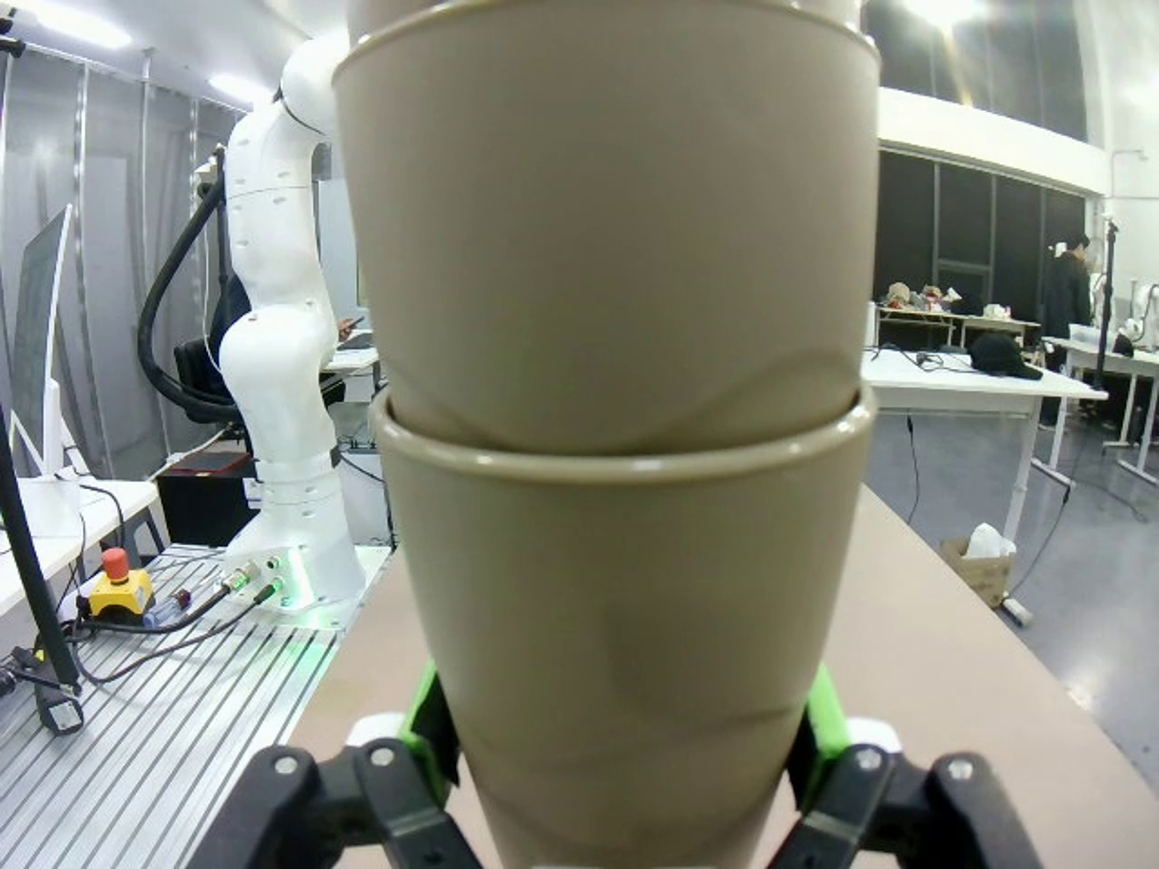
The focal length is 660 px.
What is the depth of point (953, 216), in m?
5.62
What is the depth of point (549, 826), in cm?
10.1
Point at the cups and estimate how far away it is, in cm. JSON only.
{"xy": [616, 618], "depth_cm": 7.8}
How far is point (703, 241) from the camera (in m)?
0.06
